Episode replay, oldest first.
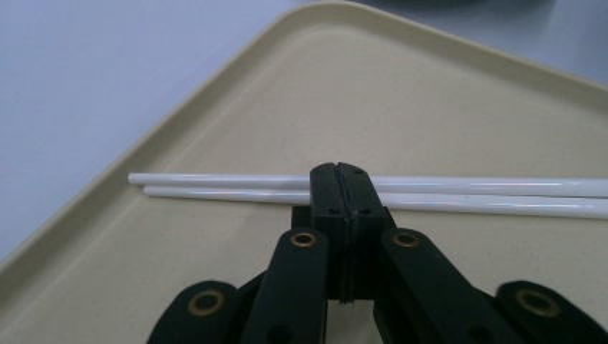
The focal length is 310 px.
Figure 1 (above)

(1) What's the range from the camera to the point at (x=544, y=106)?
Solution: Roughly 136 millimetres
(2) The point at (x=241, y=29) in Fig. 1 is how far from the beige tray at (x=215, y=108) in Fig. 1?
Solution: Roughly 62 millimetres
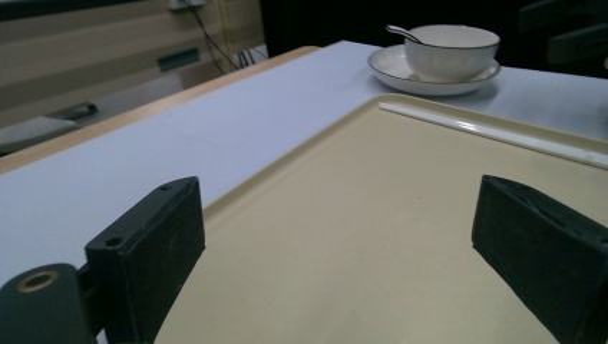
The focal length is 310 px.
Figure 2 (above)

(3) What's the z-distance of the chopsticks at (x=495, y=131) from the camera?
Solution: Roughly 335 millimetres
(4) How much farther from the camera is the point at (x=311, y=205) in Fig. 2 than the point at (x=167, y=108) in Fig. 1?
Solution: 116 millimetres
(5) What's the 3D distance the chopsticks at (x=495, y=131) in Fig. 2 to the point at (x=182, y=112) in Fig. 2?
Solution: Roughly 382 millimetres
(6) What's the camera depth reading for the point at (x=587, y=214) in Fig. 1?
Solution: Roughly 108 millimetres
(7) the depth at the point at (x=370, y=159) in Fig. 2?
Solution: Roughly 306 millimetres
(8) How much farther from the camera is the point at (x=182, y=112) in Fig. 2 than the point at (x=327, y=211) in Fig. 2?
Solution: Roughly 167 millimetres
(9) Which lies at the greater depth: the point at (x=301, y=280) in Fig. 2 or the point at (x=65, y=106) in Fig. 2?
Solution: The point at (x=65, y=106) in Fig. 2
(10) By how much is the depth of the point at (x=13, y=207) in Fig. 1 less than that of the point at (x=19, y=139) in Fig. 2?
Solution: 1071 millimetres
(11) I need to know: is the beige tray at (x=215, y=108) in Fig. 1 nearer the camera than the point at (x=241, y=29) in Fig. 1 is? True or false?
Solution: True
